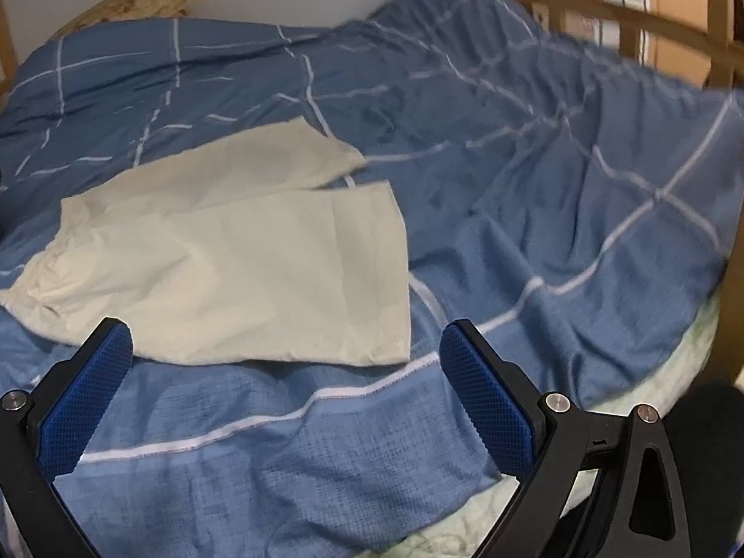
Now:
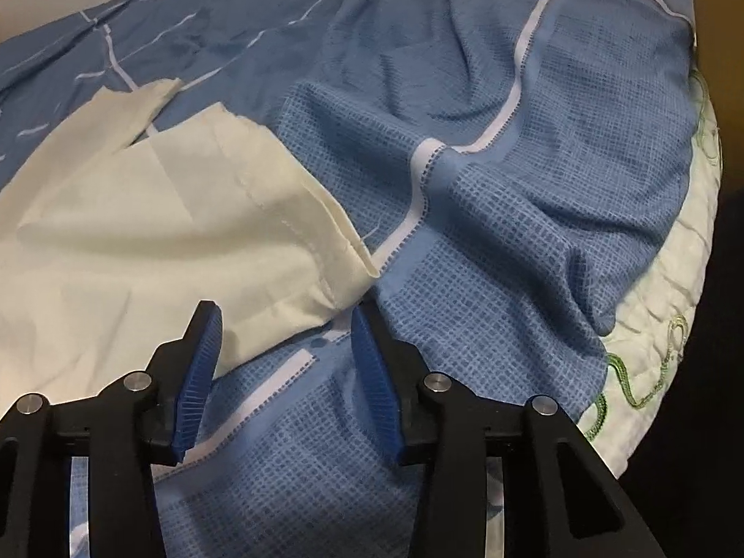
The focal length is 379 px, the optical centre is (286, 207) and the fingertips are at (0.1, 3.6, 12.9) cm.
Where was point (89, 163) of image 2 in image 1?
[274, 187]
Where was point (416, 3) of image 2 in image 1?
[561, 175]
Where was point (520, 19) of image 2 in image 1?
[617, 220]
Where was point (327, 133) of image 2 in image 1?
[487, 252]
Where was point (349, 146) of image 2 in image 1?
[495, 263]
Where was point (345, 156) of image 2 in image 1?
[491, 267]
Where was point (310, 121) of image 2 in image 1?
[481, 241]
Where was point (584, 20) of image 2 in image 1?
[653, 236]
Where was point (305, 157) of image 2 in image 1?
[470, 260]
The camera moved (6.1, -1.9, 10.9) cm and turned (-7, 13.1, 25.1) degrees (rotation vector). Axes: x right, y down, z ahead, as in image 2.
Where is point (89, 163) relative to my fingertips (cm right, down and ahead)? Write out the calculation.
In image 1: (274, 187)
Lens distortion: too large to triangulate
Estimated depth ≈ 30.6 cm
Right of the camera ≈ -17.7 cm
Down from the camera ≈ -3.9 cm
From the fingertips = (right, down, depth) - fingertips = (-17.7, -3.9, 30.6) - (0.1, 3.6, 12.9) = (-17.8, -7.5, 17.7) cm
Would the fingertips close on that exact spot? no
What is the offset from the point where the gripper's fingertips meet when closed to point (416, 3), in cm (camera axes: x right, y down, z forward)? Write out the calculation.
In image 1: (561, 175)
Lens distortion: too large to triangulate
Estimated depth ≈ 24.1 cm
Right of the camera ≈ 9.7 cm
Down from the camera ≈ -15.1 cm
From the fingertips = (right, down, depth) - fingertips = (9.7, -15.1, 24.1) - (0.1, 3.6, 12.9) = (9.6, -18.7, 11.2) cm
Would the fingertips close on that exact spot? no
